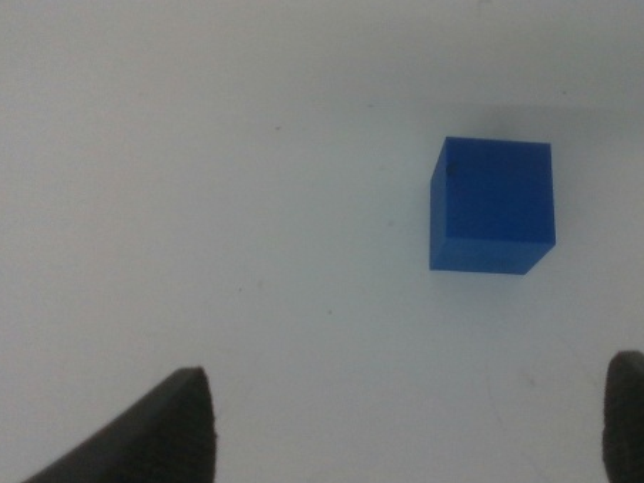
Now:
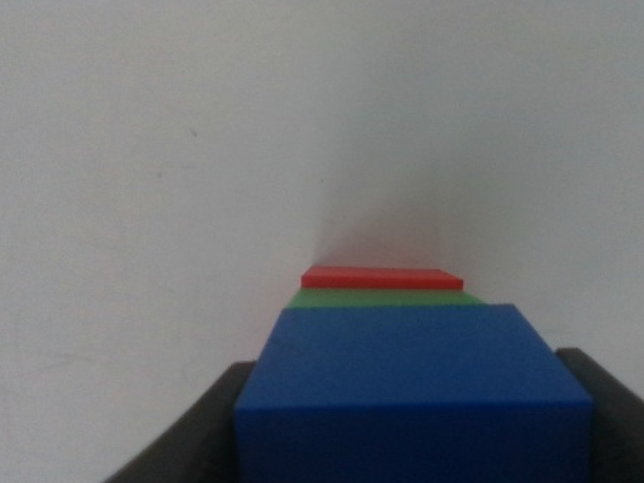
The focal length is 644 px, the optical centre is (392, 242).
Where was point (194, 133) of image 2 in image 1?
out of view
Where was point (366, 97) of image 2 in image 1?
out of view
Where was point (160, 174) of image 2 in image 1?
out of view
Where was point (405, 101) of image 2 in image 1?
out of view
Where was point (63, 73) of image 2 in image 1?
out of view
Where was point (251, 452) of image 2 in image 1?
on the gripper
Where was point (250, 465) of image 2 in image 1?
on the gripper
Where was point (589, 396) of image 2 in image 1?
on the gripper
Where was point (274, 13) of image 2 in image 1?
out of view
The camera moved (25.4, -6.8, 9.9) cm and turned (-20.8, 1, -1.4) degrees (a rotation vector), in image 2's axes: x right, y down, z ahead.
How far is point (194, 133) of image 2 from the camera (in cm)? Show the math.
Match in image 1: out of view, so can't triangulate
Depth ≈ 23.7 cm
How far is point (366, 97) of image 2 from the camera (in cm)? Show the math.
Match in image 1: out of view, so can't triangulate
Depth ≈ 24.6 cm
